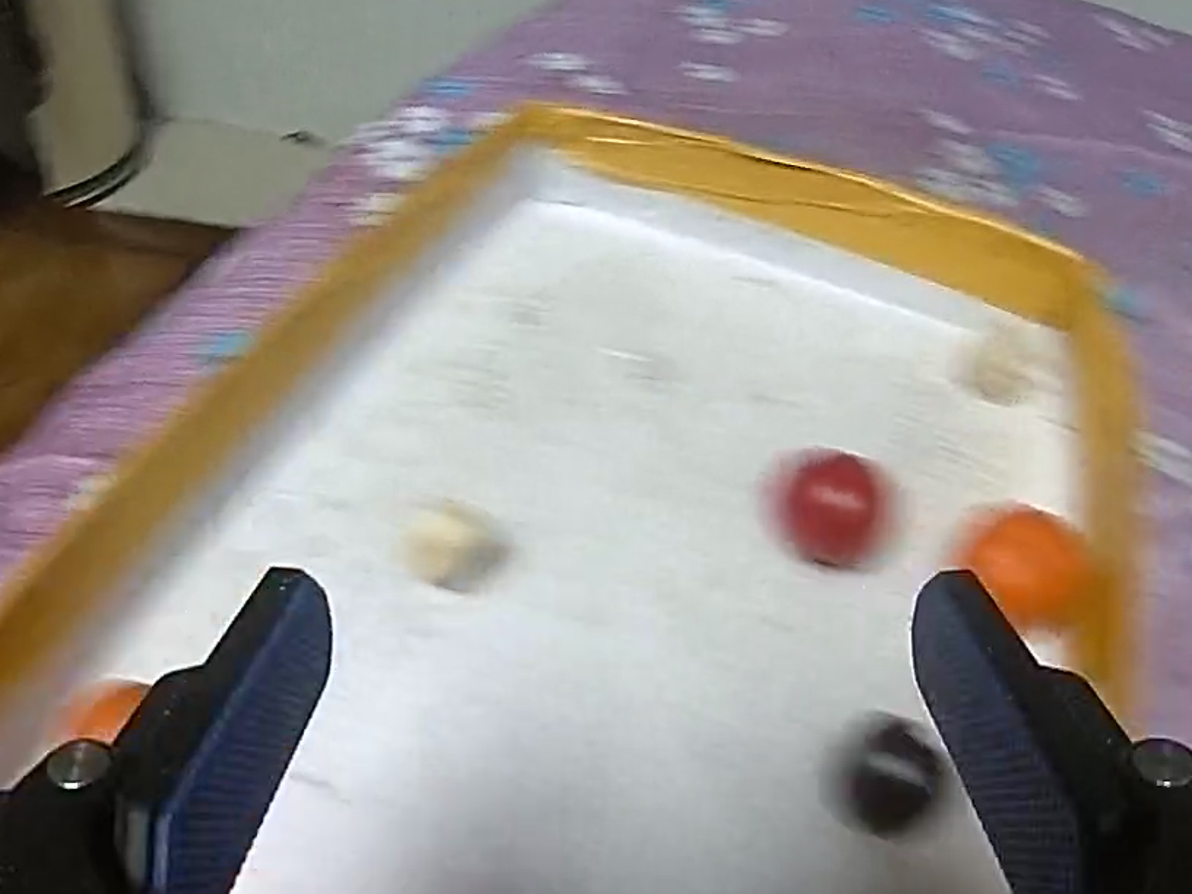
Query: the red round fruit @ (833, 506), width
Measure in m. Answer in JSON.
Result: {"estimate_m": 0.033}
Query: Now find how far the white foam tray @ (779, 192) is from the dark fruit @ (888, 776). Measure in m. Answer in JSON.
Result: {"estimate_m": 0.205}
